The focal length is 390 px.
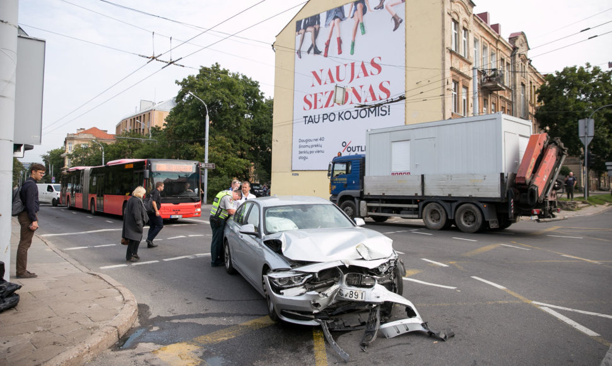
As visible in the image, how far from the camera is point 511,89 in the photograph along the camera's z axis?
33781mm

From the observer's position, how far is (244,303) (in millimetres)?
5281

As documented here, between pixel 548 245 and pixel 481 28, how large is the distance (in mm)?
22927

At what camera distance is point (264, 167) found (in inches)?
1839

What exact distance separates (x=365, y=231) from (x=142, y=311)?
3.03m

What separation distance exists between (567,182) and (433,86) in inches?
400

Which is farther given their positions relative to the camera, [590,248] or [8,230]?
[590,248]

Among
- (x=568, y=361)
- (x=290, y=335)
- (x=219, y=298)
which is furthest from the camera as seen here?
(x=219, y=298)

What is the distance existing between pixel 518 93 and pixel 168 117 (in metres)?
37.0

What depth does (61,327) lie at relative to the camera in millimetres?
4043

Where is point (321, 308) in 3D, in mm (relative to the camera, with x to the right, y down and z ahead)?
(152, 1228, 3861)

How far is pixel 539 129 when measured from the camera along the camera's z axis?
4291cm

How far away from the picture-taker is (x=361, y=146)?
27219 mm

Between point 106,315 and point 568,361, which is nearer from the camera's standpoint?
point 568,361

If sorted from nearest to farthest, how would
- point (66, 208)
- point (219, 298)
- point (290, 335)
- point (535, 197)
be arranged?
point (290, 335) < point (219, 298) < point (535, 197) < point (66, 208)

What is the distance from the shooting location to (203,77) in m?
39.5

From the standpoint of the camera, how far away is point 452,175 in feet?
43.8

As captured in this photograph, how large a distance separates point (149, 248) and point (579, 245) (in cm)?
1122

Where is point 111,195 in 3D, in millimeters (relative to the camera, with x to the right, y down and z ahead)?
(-9317, 591, 18906)

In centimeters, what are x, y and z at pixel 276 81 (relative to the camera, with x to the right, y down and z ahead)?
(-262, -890, 3441)

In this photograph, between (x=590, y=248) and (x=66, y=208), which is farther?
(x=66, y=208)

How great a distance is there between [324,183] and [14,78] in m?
25.3

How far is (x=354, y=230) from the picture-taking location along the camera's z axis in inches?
195
